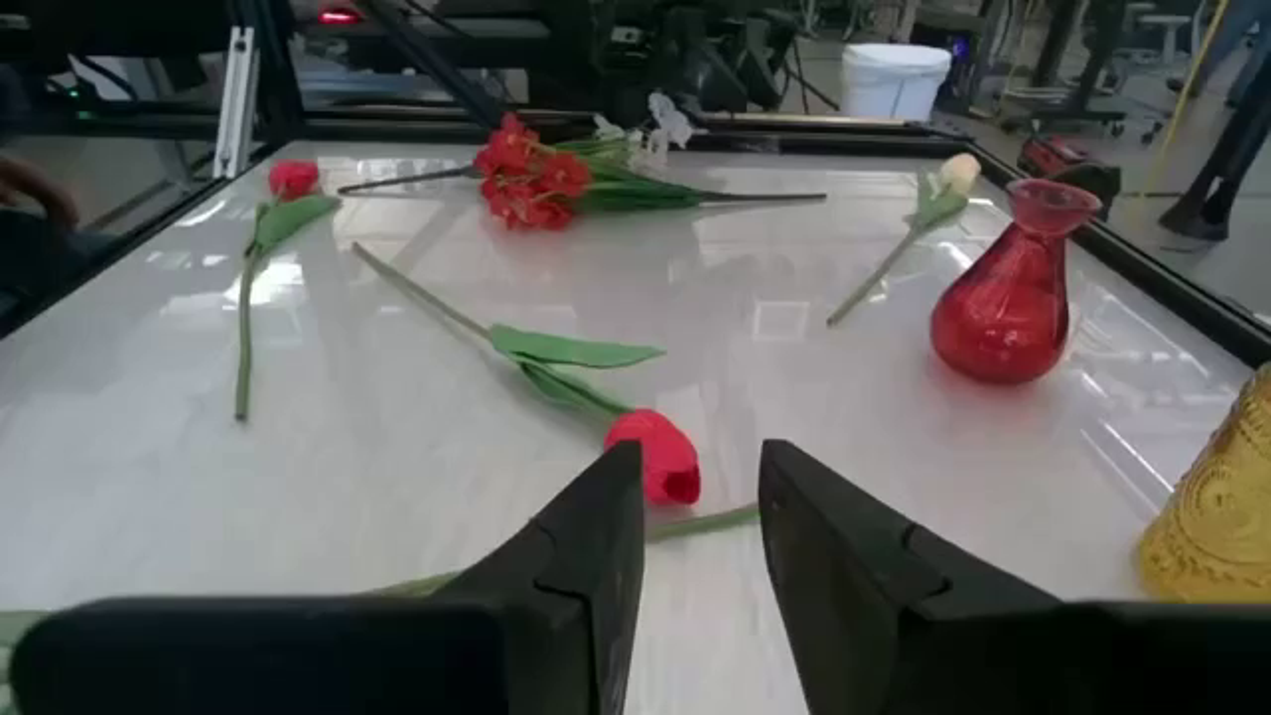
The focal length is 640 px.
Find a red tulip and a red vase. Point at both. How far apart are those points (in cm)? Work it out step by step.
Red tulip: at (672, 477), depth ~ 27.0 cm
Red vase: at (999, 316), depth ~ 34.2 cm
Difference in the image plane ~ 19.2 cm
Depth difference = 34.2 - 27.0 = 7.2 cm
Total distance = sqrt(difference in the image plane**2 + depth difference**2) = sqrt(19.2**2 + 7.2**2) = 20.5 cm
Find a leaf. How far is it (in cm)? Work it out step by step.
Pixel: (559, 350)
Edges: (491, 339), (639, 361)
Apparent span = sqrt((639 - 491)**2 + (361 - 339)**2) = 150 px
True span ~ 8.1 cm
Depth = focal length * true span / apparent span = 640 * 8.1 / 150 = 34.6 cm
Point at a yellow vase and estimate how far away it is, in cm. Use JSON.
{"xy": [1206, 539], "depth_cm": 23.4}
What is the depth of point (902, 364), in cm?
37.7
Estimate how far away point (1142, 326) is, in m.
0.424
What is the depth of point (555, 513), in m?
0.076
